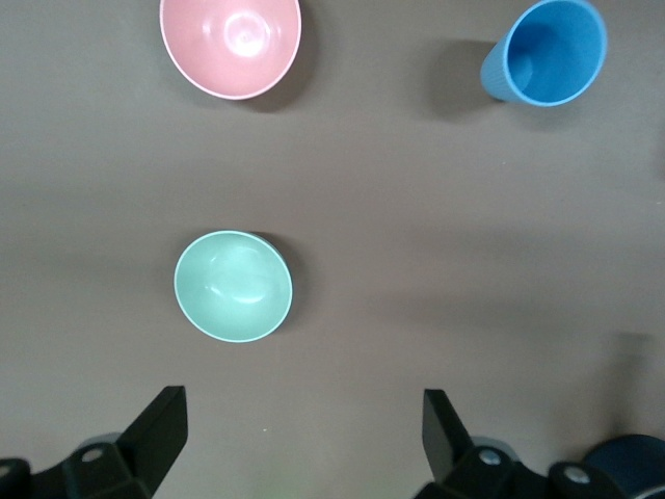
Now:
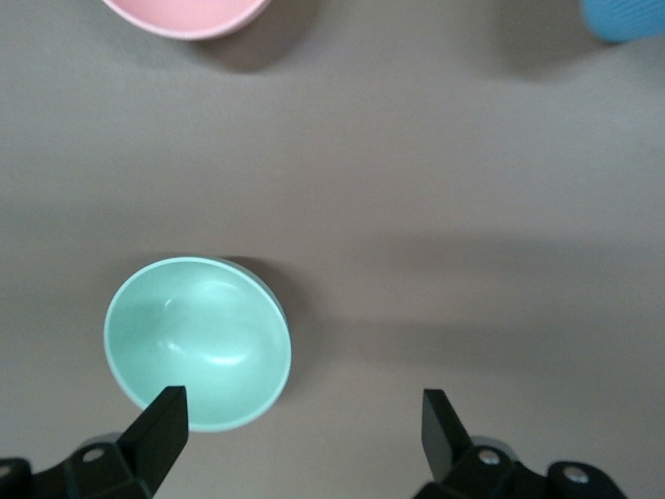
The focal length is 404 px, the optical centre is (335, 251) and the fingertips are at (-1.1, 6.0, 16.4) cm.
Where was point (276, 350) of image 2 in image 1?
[281, 294]
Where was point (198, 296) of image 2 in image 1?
[232, 257]
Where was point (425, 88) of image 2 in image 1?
[382, 125]
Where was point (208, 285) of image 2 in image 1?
[238, 250]
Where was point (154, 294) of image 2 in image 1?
[204, 255]
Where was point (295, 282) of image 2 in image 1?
[296, 250]
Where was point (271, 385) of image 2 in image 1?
[277, 316]
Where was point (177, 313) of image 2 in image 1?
[217, 268]
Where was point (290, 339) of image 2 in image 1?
[292, 288]
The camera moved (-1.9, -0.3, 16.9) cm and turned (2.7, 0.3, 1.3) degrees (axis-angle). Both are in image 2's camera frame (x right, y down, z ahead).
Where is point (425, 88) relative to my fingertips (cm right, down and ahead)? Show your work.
Same point in image 1: (382, 125)
Lens distortion: small
With the camera's turn undone = (382, 125) rotated by (-2.7, -0.3, -1.3) degrees = (377, 145)
Parallax in y = 145 - 88 = 57 px
Pixels from centre = 145 - 251 = -106 px
Depth = (focal length * move down - pixels from centre * move ahead) / parallax = (404 * (-0.3) - (-106) * 16.9) / 57 = (-121.2 - (-1791.4)) / 57 = 1670.2 / 57 = 29.3 cm
Right of the camera = (x - centre x) * depth / focal length = (425 - 335) * 29.3 / 404 = 6.5 cm
Down from the camera = (y - centre y) * depth / focal length = (88 - 251) * 29.3 / 404 = -11.8 cm
Offset = (right, down, depth) - fingertips = (6.5, -11.8, 29.3) - (-1.1, 6.0, 16.4) = (7.6, -17.8, 12.9) cm
Between the fingers? no
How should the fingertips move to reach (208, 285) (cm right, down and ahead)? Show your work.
Same point in image 1: (238, 250)
Lens distortion: small
With the camera's turn undone = (238, 250) rotated by (-2.7, -0.3, -1.3) degrees = (236, 271)
Parallax in x = 236 - 208 = 28 px
Pixels from centre = 236 - 335 = -99 px
Depth = (focal length * move right - pixels from centre * move ahead) / parallax = (404 * (-1.9) - (-99) * 16.9) / 28 = (-767.6 - (-1673.1)) / 28 = 905.5 / 28 = 32.3 cm
Right of the camera = (x - centre x) * depth / focal length = (208 - 335) * 32.3 / 404 = -10.2 cm
Down from the camera = (y - centre y) * depth / focal length = (285 - 251) * 32.3 / 404 = 2.7 cm
Offset = (right, down, depth) - fingertips = (-10.2, 2.7, 32.3) - (-1.1, 6.0, 16.4) = (-9.1, -3.3, 15.9) cm
Between the fingers? no
